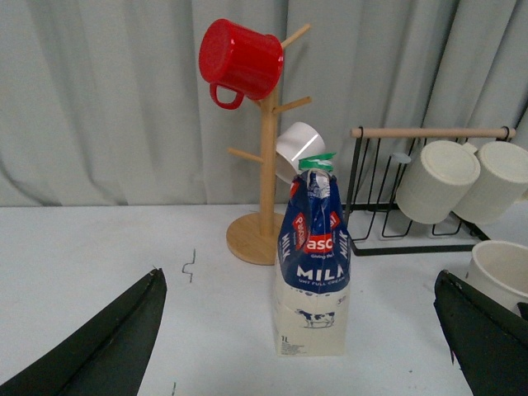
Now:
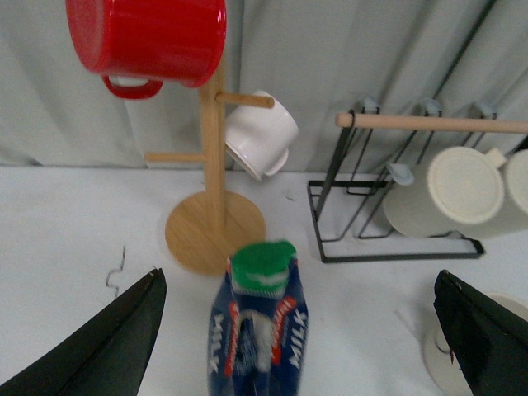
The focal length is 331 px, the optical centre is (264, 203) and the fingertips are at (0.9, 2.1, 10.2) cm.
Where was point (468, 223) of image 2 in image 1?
[458, 185]
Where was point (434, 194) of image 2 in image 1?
[428, 167]
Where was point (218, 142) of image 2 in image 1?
[272, 146]
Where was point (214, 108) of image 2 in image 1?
[271, 119]
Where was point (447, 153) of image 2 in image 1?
[432, 143]
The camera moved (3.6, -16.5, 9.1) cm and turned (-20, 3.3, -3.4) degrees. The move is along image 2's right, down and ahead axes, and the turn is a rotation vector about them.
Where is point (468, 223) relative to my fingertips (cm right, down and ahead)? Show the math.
In image 1: (458, 185)
Lens distortion: small
Without the rotation = (458, 185) rotated by (20, -3.3, 3.4) degrees = (451, 77)
Shift in y = 77 - 223 = -146 px
Pixels from centre = 77 - 203 = -126 px
Depth = (focal length * move down - pixels from centre * move ahead) / shift = (331 * (-16.5) - (-126) * 9.1) / (-146) = (-5461.5 - (-1146.6)) / (-146) = -4314.9 / (-146) = 29.6 cm
Right of the camera: about 18.5 cm
Down from the camera: about 1.9 cm
From the fingertips = (right, down, depth) - fingertips = (18.5, 1.9, 29.6) - (0.9, 2.1, 10.2) = (17.6, -0.2, 19.4) cm
Between the fingers? no
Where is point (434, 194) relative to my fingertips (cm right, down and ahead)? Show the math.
In image 1: (428, 167)
Lens distortion: small
Without the rotation = (428, 167) rotated by (20, -3.3, 3.4) degrees = (425, 54)
Shift in y = 54 - 194 = -140 px
Pixels from centre = 54 - 203 = -149 px
Depth = (focal length * move down - pixels from centre * move ahead) / shift = (331 * (-16.5) - (-149) * 9.1) / (-140) = (-5461.5 - (-1355.9)) / (-140) = -4105.6 / (-140) = 29.3 cm
Right of the camera: about 15.2 cm
Down from the camera: about -0.8 cm
From the fingertips = (right, down, depth) - fingertips = (15.2, -0.8, 29.3) - (0.9, 2.1, 10.2) = (14.3, -2.9, 19.1) cm
Between the fingers? no
